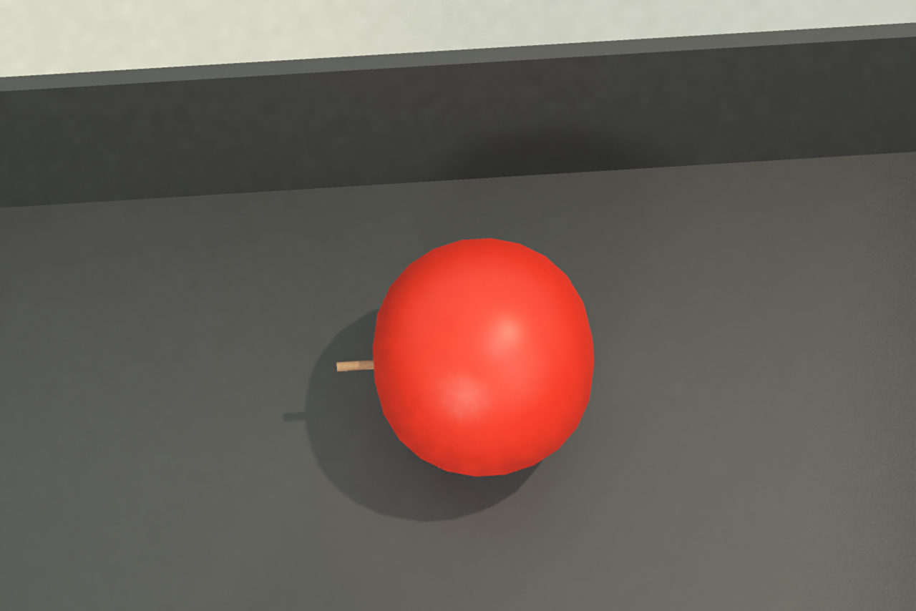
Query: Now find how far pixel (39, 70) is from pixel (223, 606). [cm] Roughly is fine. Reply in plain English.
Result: Approximately 116 cm.
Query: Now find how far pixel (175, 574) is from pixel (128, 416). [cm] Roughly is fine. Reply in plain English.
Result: Approximately 5 cm.
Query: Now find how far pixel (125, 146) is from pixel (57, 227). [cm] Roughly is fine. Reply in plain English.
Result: Approximately 4 cm.
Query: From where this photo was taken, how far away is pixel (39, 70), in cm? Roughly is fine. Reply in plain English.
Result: Depth: 194 cm.
